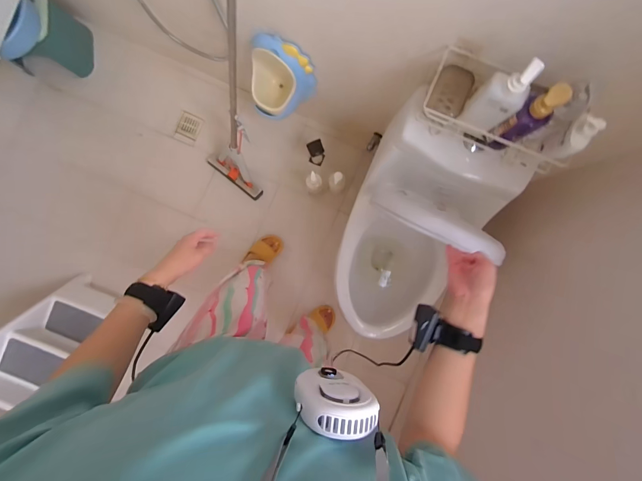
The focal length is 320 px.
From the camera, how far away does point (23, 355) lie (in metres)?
1.069

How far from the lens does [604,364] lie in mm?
560

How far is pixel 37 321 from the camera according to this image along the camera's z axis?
114.2cm

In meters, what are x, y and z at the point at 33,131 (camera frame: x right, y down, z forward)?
(-1.193, -0.453, 1.309)

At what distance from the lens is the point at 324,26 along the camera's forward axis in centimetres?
102.1

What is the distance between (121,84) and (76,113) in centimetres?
22.8

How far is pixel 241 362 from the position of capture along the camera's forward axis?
367 mm

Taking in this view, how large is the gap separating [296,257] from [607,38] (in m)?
1.144

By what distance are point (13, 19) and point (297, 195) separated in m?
1.076

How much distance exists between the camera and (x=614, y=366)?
1.778 feet

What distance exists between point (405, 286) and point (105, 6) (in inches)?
61.86

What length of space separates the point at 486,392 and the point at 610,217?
49.9 cm

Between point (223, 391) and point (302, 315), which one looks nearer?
point (223, 391)

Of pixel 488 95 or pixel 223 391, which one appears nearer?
pixel 223 391

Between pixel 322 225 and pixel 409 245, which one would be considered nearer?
pixel 409 245

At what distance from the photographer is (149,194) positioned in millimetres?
1364

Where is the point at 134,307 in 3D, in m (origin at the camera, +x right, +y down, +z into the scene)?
(-0.266, 0.096, 0.450)

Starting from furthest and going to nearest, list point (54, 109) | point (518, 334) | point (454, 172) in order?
point (54, 109) → point (454, 172) → point (518, 334)

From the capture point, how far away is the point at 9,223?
1.259 metres

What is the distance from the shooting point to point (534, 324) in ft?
2.356

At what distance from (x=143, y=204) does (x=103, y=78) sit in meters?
0.560

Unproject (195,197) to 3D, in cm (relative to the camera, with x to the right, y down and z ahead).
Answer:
(-54.8, -19.0, 138.2)

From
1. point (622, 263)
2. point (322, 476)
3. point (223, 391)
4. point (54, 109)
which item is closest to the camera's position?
point (322, 476)
